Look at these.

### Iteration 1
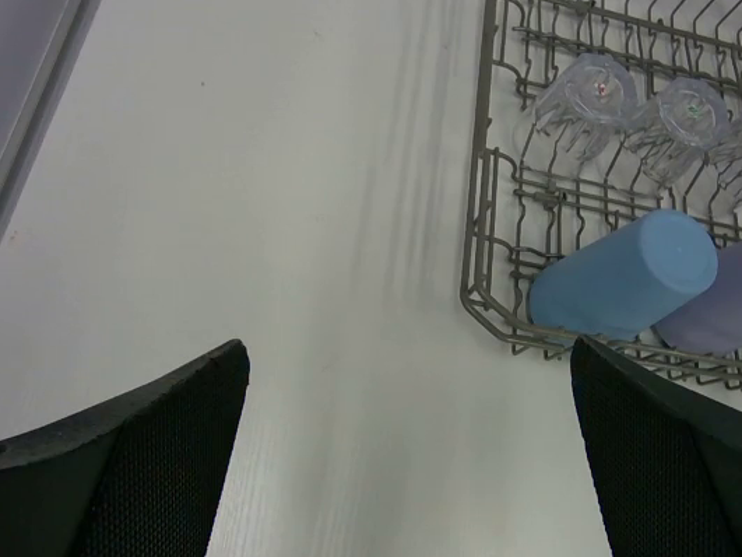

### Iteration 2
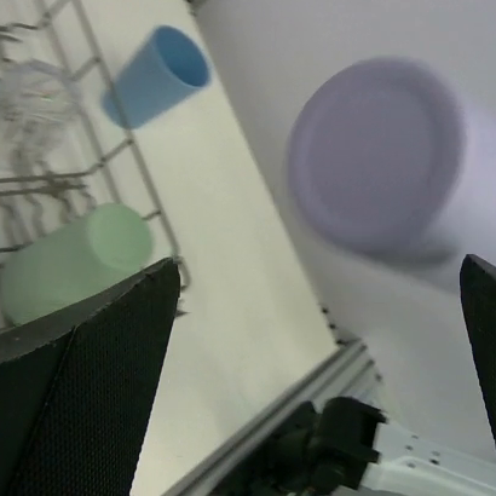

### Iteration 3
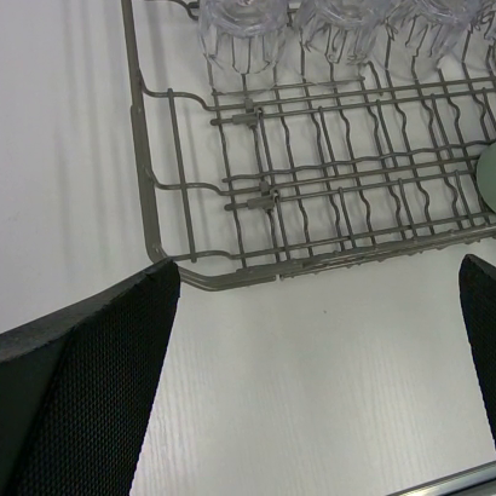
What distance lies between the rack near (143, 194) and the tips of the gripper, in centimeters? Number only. 20.3
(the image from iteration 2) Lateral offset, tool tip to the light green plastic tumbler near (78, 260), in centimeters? 18.5 left
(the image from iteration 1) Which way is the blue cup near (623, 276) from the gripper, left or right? right
